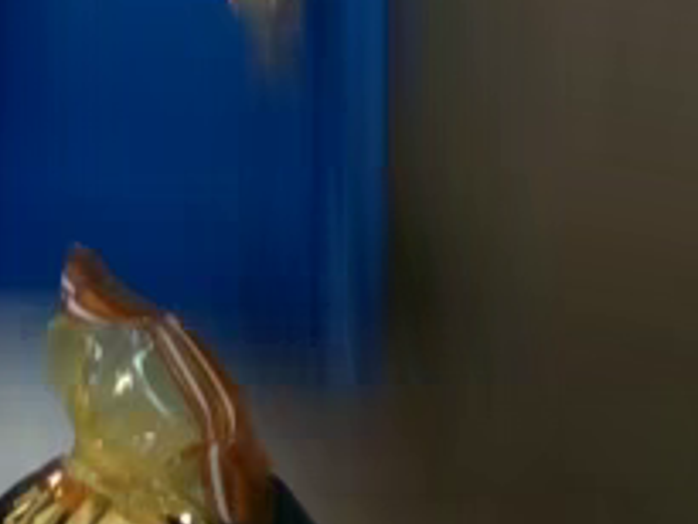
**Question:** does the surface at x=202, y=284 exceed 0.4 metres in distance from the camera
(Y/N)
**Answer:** N

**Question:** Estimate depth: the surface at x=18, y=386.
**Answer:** 0.261 metres

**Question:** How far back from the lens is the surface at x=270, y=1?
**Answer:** 0.275 metres

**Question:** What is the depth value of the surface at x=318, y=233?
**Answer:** 0.267 metres

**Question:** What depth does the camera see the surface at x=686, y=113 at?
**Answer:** 0.287 metres

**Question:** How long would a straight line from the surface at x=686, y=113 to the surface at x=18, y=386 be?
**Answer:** 0.173 metres

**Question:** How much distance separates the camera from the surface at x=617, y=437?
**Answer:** 0.273 metres

